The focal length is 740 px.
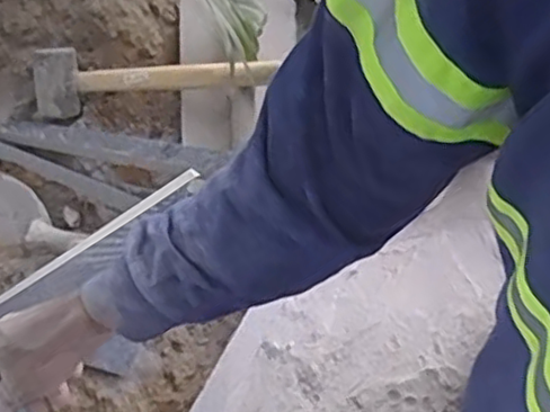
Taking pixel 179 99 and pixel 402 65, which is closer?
pixel 402 65

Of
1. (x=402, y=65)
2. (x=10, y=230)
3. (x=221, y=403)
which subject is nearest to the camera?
(x=402, y=65)

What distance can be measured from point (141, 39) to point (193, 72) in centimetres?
9.9

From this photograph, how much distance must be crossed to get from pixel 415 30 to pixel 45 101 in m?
0.603

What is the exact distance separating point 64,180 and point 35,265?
114mm

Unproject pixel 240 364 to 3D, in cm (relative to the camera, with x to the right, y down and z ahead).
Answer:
(-3.0, 13.9, 64.8)

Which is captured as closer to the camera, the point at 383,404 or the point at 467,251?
the point at 383,404

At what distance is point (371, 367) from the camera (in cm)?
66.3

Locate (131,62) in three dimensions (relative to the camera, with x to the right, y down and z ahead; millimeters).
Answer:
(-180, -180, 920)

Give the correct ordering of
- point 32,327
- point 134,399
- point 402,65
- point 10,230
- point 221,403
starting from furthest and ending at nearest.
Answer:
point 10,230 → point 134,399 → point 221,403 → point 32,327 → point 402,65

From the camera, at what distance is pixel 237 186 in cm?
46.5

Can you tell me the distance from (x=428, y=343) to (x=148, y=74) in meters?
0.450

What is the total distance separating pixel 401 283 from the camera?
27.79 inches

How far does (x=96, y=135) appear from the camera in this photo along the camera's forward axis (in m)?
0.843

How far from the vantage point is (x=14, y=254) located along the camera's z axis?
82.1 centimetres

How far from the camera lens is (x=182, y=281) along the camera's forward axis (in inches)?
19.49

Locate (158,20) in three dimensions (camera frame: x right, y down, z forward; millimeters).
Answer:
(-149, -237, 938)

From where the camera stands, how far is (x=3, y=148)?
880 mm

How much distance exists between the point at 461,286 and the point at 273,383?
0.202 meters

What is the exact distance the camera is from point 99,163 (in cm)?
86.5

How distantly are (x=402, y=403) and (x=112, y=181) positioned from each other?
1.403 feet

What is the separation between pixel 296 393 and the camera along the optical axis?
647mm

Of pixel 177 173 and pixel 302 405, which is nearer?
pixel 302 405
